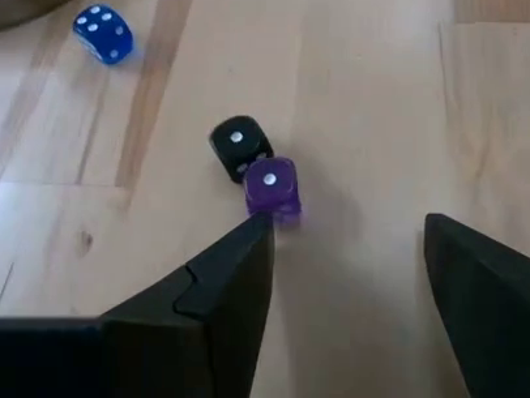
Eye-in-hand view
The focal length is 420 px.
Cropping slivers off the image's upper edge, which object is lost sooner, the blue die located at [103, 34] or the purple die located at [273, 189]?
the blue die
If the photo is cropped starting at the lower edge, would the black die located at [238, 146] be removed before the blue die located at [103, 34]?
yes
A person facing toward the camera: which side of the black die located at [238, 146] is the blue die located at [103, 34] on for them, right or left?
right
Which side of the photo is the blue die located at [103, 34] on, right or left?
left
